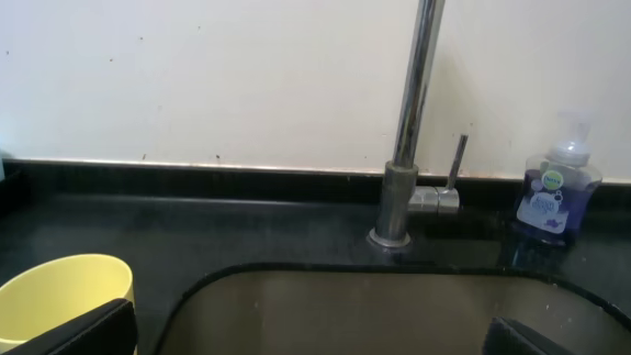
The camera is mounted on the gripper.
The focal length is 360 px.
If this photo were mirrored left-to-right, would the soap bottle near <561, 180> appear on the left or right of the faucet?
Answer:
left
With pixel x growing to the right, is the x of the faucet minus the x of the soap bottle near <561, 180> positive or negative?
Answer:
negative
